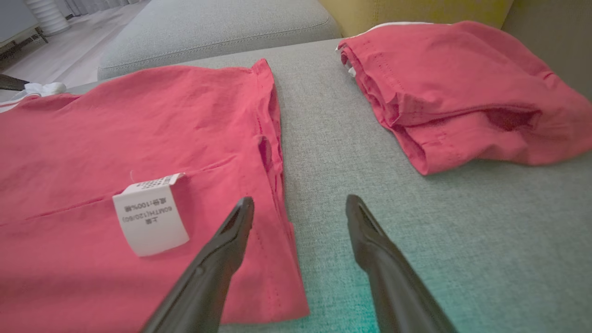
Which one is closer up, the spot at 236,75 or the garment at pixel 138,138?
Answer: The garment at pixel 138,138
